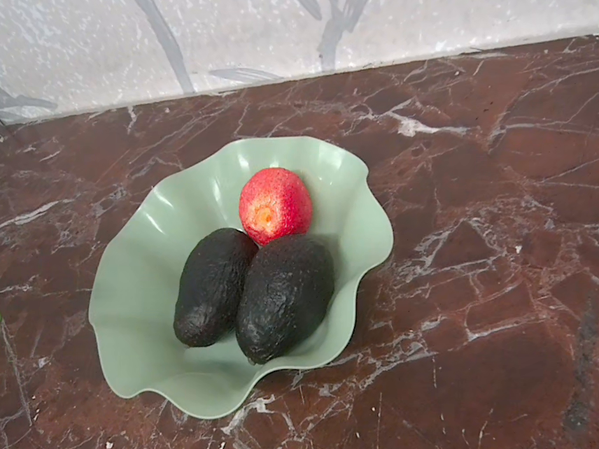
Q: Camera stays still; the pale green fruit bowl @ (204, 380) moves. Right or left to be horizontally centred?
A: right
Q: To get the dark avocado @ (218, 260) onto the pale green fruit bowl @ (204, 380), is the required image direction down or up?
A: down
Q: Considering only the image's vertical axis, to reach the pale green fruit bowl @ (204, 380), which way does the small red fruit @ (274, 199) need to move?
A: down
